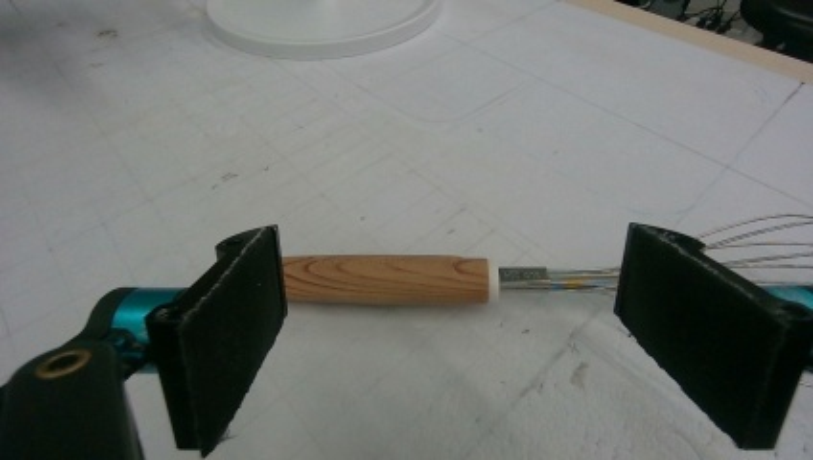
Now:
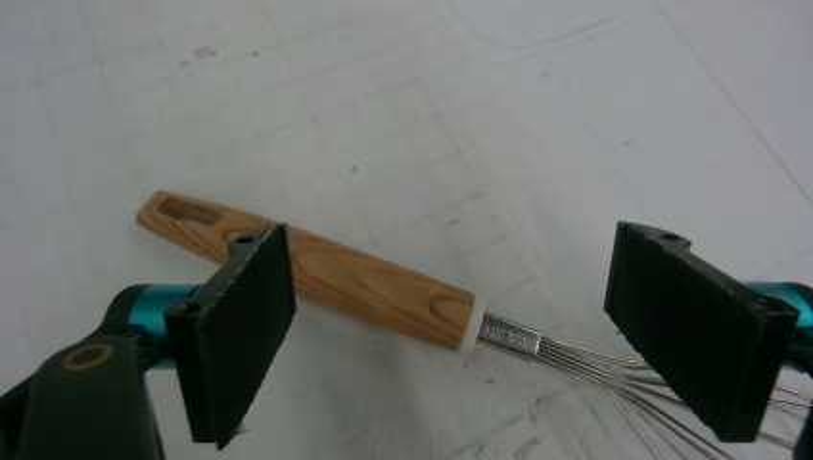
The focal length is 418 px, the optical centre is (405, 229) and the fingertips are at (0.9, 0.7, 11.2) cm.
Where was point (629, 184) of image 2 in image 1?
[570, 176]
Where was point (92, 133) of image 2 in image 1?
[151, 246]
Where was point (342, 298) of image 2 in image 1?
[384, 284]
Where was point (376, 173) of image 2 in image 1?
[380, 216]
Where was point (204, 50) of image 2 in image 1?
[227, 175]
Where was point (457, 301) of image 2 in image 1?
[474, 261]
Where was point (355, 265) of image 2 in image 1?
[387, 259]
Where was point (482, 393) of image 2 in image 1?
[523, 342]
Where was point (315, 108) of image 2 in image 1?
[321, 188]
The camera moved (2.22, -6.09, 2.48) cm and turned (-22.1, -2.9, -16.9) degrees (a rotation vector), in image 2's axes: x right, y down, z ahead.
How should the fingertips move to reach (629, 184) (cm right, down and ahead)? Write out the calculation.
In image 1: (570, 176)
Lens distortion: small
Without the rotation = (570, 176) rotated by (22.1, 2.9, 16.9) degrees = (650, 58)
Shift in y = 58 - 184 = -126 px
Pixels from centre = 58 - 229 = -171 px
Depth = (focal length × move down - pixels from centre × move ahead) / shift = (418 × (-6.09) - (-171) × 2.48) / (-126) = (-2545.62 - (-424.08)) / (-126) = -2121.54 / (-126) = 16.8 cm
Right of the camera = (x - centre x) × depth / focal length = (629 - 405) × 16.8 / 418 = 9.0 cm
Down from the camera = (y - centre y) × depth / focal length = (184 - 229) × 16.8 / 418 = -1.8 cm
Offset = (right, down, depth) - fingertips = (9.0, -1.8, 16.8) - (0.9, 0.7, 11.2) = (8.1, -2.5, 5.6) cm
Is that point where the fingertips would close? no
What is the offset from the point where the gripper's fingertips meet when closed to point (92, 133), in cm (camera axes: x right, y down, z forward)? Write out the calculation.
In image 1: (151, 246)
Lens distortion: small
Without the rotation = (151, 246) rotated by (22.1, 2.9, 16.9) degrees = (187, 4)
Shift in y = 4 - 133 = -129 px
Pixels from centre = 4 - 229 = -225 px
Depth = (focal length × move down - pixels from centre × move ahead) / shift = (418 × (-6.09) - (-225) × 2.48) / (-129) = (-2545.62 - (-558)) / (-129) = -1987.62 / (-129) = 15.4 cm
Right of the camera ≈ -11.7 cm
Down from the camera ≈ -3.6 cm
Offset = (right, down, depth) - fingertips = (-11.7, -3.6, 15.4) - (0.9, 0.7, 11.2) = (-12.6, -4.3, 4.2) cm
Is that point where the fingertips would close? no
